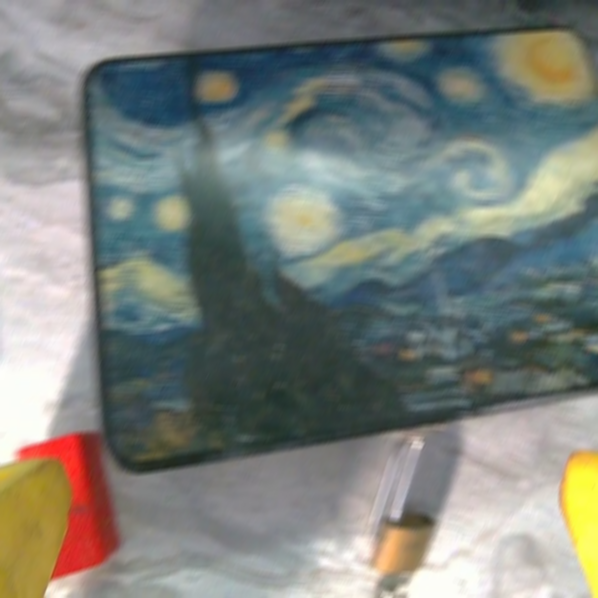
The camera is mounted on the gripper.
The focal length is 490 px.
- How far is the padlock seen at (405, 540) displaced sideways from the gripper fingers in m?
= right by 0.046
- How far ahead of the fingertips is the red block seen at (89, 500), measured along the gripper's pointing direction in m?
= 0.091
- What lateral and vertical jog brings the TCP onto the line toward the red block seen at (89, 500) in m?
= left by 0.102, then down by 0.107
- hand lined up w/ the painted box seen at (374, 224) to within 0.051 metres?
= yes
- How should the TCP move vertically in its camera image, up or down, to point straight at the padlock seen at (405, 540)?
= down
